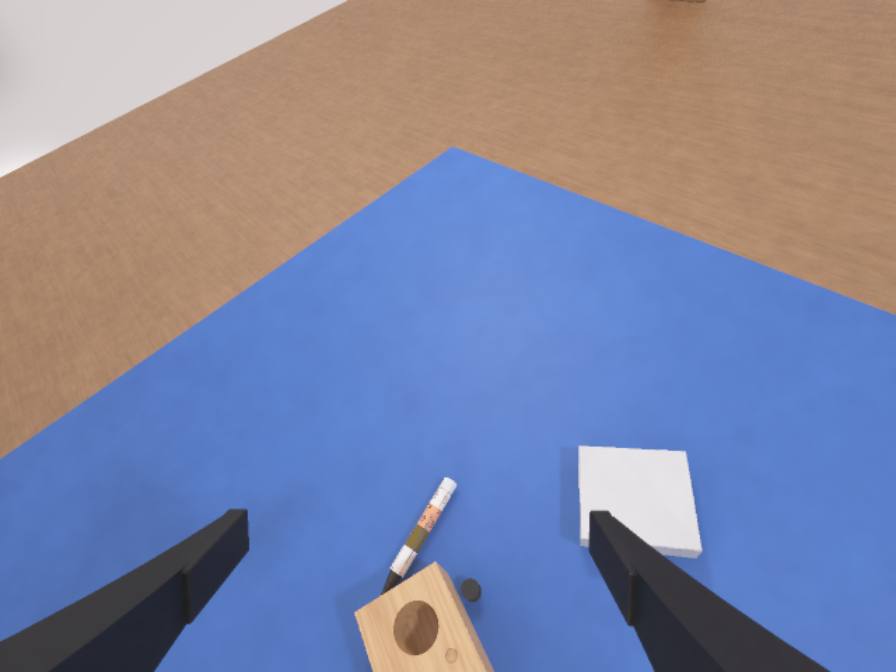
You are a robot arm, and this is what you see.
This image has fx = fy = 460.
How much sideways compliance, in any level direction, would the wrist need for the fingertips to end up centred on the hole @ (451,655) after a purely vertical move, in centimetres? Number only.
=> 5.1
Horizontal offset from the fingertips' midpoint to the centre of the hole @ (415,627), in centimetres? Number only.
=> 8.0
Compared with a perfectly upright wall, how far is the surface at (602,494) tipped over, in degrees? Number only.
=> 90
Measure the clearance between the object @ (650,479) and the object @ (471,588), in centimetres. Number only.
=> 10.2
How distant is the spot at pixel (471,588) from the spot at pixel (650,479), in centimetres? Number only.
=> 19.6
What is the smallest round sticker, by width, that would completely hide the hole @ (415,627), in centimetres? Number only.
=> 3.8
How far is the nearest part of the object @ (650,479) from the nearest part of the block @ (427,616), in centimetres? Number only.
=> 12.2
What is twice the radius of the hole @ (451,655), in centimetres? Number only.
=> 1.0
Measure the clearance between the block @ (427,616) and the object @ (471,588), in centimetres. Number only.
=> 0.5
